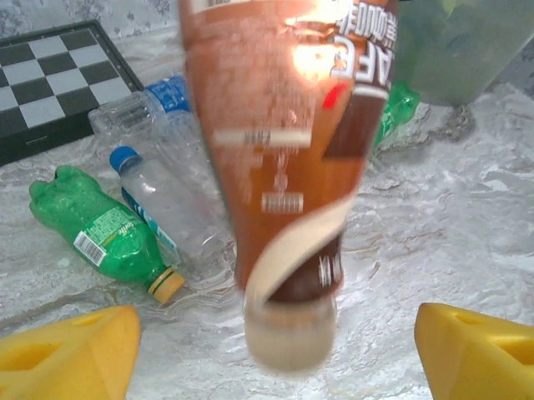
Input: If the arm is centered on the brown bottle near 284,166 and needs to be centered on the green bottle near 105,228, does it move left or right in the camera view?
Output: left
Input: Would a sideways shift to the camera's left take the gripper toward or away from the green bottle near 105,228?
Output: toward
